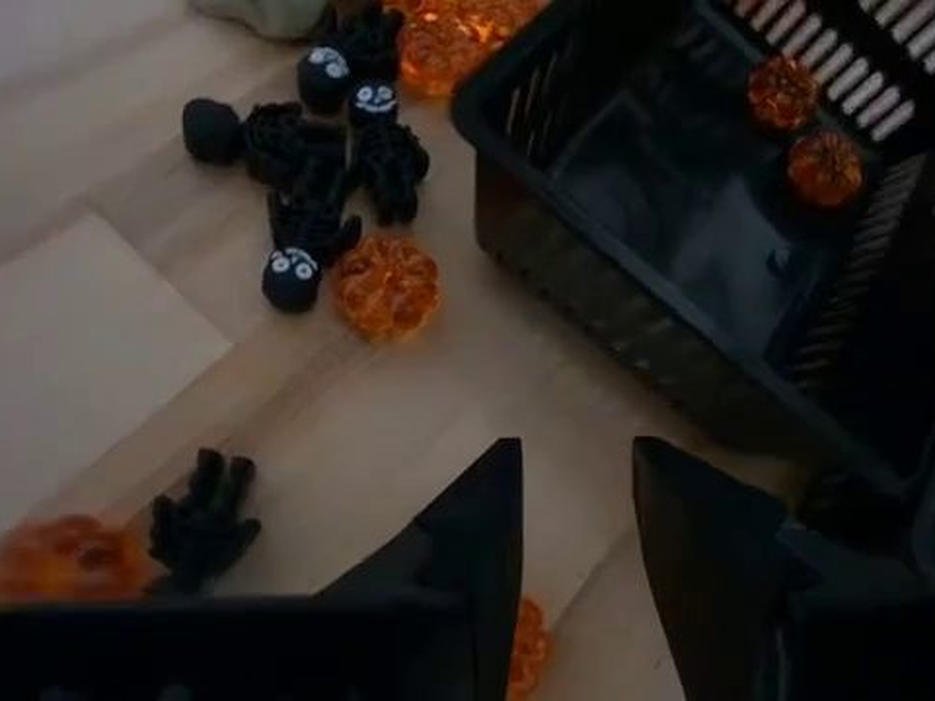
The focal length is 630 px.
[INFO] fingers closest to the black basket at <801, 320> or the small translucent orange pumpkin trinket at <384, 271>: The small translucent orange pumpkin trinket.
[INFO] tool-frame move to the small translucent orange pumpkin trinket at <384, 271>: Left by 4.3 cm, up by 2.5 cm, forward by 4.4 cm.
